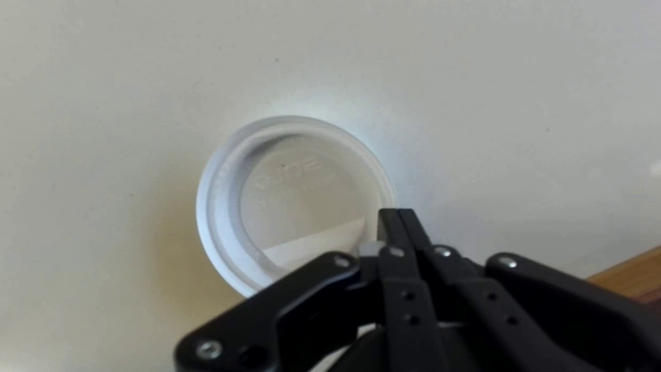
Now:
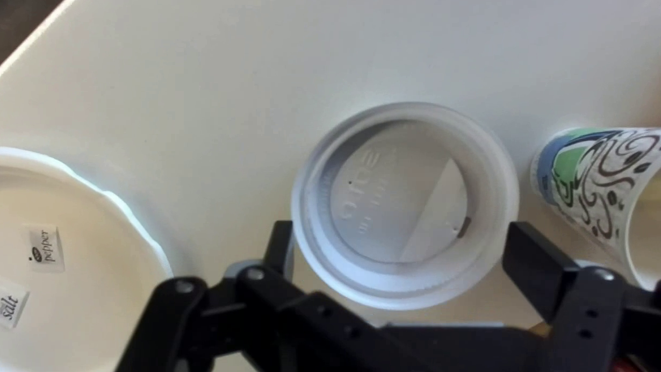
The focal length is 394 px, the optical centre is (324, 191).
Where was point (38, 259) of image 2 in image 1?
out of view
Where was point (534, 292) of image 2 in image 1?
on the gripper
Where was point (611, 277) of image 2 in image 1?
on the gripper
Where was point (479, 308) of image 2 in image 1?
out of view
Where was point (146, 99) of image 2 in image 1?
out of view
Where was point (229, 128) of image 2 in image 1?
out of view
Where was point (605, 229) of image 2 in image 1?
out of view
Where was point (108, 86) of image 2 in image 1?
out of view
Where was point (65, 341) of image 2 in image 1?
out of view
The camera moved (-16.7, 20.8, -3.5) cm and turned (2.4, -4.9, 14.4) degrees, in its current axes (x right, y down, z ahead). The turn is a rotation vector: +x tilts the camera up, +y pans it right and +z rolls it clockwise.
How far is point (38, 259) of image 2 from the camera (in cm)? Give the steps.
In image 1: out of view, so can't triangulate
Estimated depth ≈ 30.2 cm
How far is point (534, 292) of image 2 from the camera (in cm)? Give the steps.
In image 1: it moves with the camera, so can't triangulate
Estimated depth ≈ 13.7 cm
